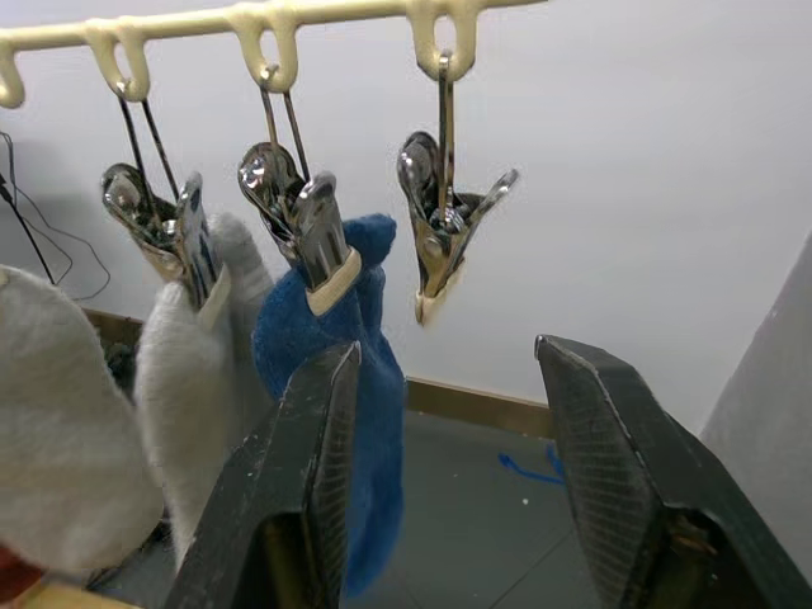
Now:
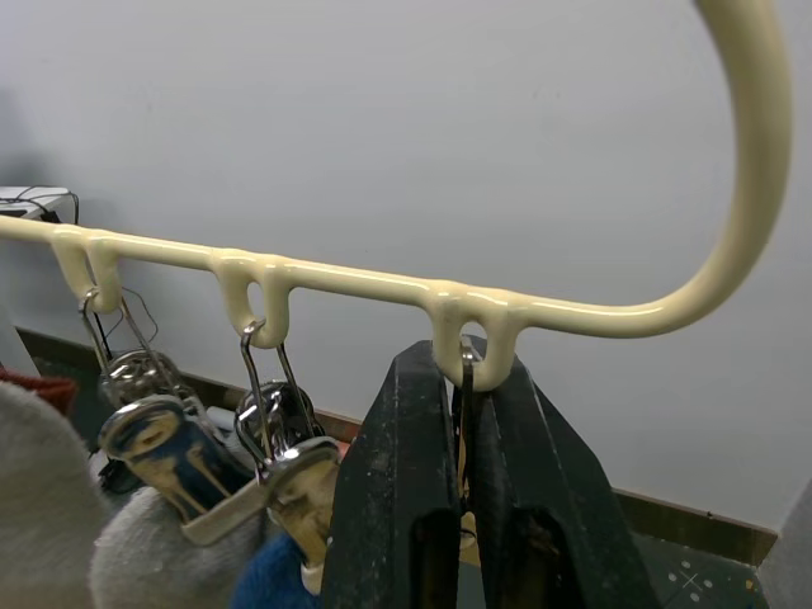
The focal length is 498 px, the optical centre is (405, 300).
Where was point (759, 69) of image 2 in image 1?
out of view
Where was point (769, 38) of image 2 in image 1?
out of view
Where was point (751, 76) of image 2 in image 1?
out of view
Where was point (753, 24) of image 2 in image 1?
out of view
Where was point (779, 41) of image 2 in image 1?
out of view
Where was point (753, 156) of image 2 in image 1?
out of view
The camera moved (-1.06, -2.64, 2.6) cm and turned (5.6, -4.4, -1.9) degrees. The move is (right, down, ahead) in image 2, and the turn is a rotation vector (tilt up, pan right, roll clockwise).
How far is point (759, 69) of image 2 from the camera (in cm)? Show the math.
Same point in image 1: out of view, so can't triangulate
Depth ~ 5.9 cm
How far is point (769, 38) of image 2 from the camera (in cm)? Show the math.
Same point in image 1: out of view, so can't triangulate
Depth ~ 5.8 cm
